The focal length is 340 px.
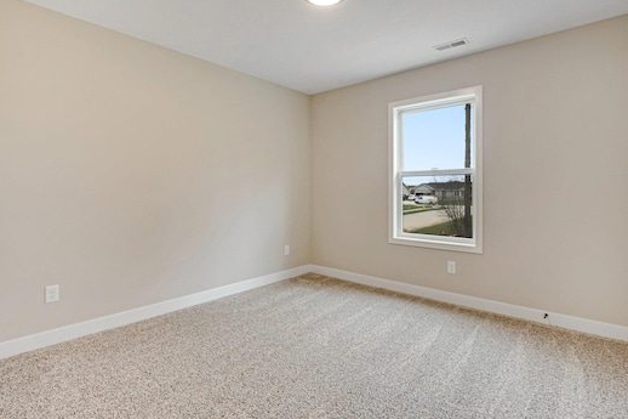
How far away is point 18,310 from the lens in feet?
8.09

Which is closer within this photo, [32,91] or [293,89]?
[32,91]

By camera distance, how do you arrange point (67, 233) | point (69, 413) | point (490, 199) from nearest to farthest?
point (69, 413), point (67, 233), point (490, 199)

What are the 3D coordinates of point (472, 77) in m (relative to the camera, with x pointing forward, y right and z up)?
(3.24, 1.54, 1.29)

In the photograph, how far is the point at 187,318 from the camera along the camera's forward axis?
3.12 m

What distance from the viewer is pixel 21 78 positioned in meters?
2.39

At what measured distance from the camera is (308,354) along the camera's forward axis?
246cm

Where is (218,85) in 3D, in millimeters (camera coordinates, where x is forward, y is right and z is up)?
(3597, -1016, 1328)

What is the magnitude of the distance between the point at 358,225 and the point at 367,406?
2543 mm

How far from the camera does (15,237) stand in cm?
242

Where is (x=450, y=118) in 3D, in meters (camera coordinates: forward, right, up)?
(3.57, 1.46, 0.97)

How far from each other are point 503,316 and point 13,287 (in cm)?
391

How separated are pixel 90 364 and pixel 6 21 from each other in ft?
7.89

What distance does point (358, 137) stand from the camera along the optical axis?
4.20 m

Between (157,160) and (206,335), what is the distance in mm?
1610

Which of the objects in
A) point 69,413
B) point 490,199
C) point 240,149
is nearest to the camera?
point 69,413

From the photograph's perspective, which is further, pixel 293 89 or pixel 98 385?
pixel 293 89

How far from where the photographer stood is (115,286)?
2934mm

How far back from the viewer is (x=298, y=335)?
108 inches

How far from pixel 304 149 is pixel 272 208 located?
0.97 metres

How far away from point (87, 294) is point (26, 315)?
385 millimetres

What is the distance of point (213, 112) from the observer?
11.7 feet
